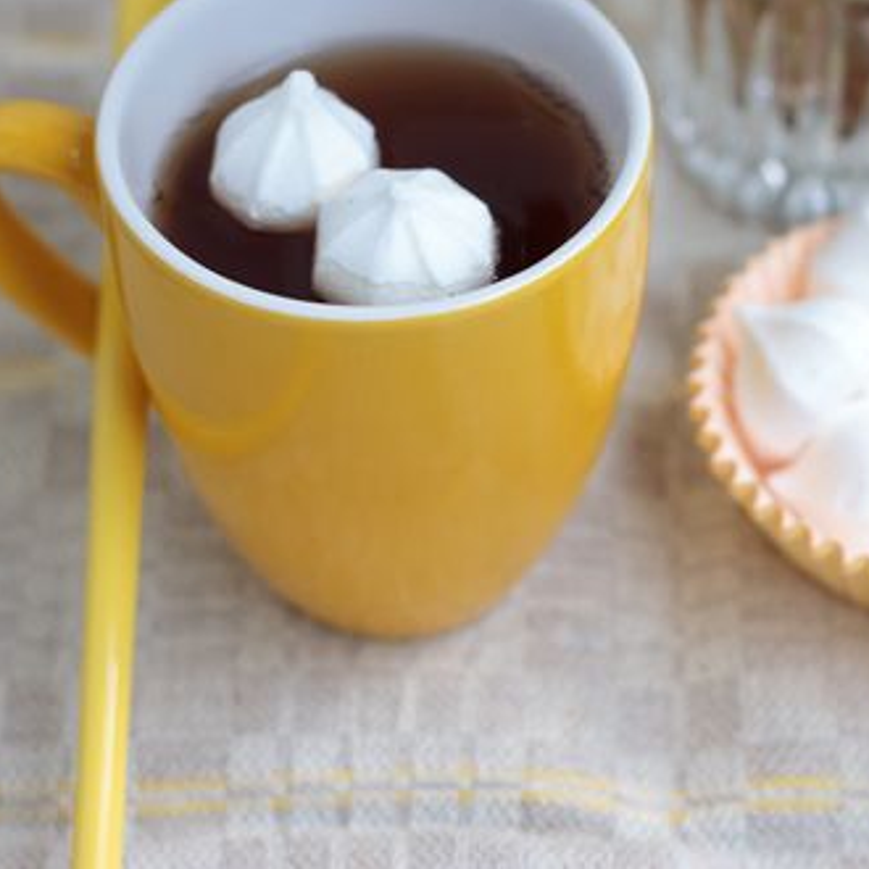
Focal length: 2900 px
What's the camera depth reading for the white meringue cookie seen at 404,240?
Approximately 37.0 cm
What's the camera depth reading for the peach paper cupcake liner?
Approximately 42.2 cm
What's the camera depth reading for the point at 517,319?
Approximately 36.9 cm
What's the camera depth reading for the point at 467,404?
Approximately 37.7 cm
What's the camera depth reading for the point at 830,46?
Approximately 46.8 cm
